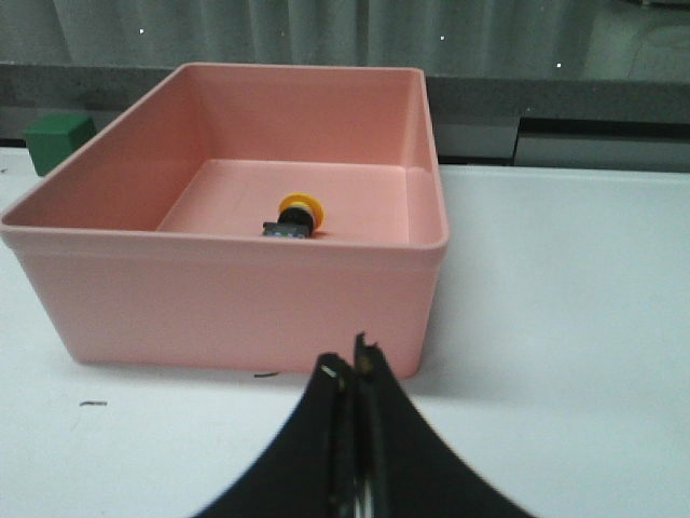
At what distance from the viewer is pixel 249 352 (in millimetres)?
314

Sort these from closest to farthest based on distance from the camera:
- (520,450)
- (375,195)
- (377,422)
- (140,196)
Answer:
(377,422) < (520,450) < (140,196) < (375,195)

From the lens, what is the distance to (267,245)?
0.870 ft

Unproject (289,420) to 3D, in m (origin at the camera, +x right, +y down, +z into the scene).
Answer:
(-0.008, 0.028, 0.085)

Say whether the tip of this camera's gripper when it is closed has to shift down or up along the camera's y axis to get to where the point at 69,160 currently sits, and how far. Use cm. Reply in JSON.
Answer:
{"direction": "up", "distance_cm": 8.7}

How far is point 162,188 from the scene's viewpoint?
47.1 centimetres

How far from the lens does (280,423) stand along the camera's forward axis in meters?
0.295

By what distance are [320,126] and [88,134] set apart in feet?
0.792

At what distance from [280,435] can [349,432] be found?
0.053ft

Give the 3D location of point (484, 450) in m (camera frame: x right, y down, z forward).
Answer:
(0.075, 0.108, 0.282)

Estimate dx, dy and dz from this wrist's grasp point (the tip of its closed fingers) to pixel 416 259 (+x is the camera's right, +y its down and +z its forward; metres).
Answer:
(0.034, -0.025, 0.146)

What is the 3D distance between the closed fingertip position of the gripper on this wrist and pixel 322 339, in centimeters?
18.8

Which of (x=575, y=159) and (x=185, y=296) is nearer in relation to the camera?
(x=185, y=296)

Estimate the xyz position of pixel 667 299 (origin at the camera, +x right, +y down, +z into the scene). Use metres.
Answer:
(0.237, 0.038, 0.389)

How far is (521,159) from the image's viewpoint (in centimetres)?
57.7

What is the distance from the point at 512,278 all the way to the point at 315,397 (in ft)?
1.132

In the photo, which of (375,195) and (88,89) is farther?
(88,89)

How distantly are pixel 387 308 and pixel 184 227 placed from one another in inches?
9.73

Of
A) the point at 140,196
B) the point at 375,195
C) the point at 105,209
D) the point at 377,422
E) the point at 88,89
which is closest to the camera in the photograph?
the point at 377,422

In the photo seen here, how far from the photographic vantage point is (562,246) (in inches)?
17.57

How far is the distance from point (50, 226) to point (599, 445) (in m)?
0.336

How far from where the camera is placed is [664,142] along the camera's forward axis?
55.1 centimetres

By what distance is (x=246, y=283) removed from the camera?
11.09 inches

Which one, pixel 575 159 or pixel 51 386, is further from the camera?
pixel 575 159

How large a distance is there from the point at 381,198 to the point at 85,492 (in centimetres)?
34.2

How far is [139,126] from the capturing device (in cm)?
42.8

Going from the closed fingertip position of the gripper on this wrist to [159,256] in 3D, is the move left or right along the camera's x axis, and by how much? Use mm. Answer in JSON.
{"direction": "left", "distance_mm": 97}
